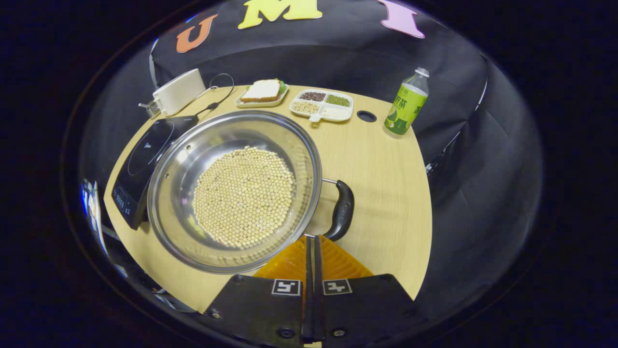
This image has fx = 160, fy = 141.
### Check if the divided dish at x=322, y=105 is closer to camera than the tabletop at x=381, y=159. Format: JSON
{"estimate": false}

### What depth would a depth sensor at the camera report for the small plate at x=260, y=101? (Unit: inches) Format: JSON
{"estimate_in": 14.6}

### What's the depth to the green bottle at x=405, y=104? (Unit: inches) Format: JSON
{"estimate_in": 9.4}

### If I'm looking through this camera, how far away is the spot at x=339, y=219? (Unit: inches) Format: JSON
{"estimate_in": 6.1}

